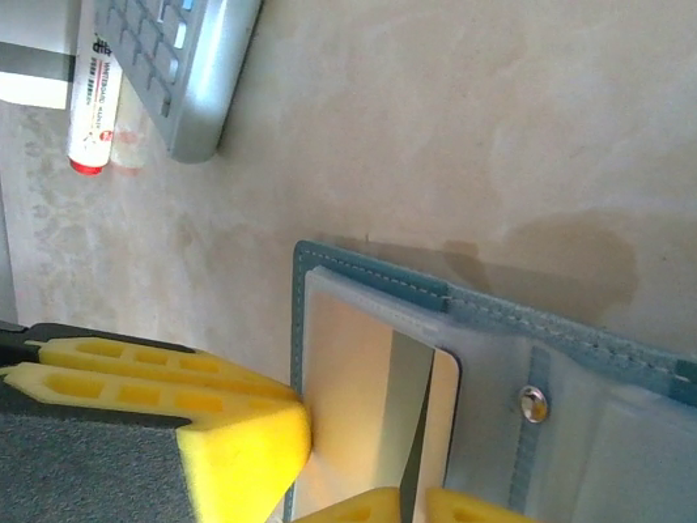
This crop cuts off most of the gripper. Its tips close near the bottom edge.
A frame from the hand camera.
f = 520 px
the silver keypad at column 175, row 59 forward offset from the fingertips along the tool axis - 9 cm.
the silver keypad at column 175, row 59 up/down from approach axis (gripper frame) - 8 cm up.
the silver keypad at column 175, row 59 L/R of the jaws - Left.
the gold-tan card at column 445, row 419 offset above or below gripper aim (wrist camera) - 1 cm up.
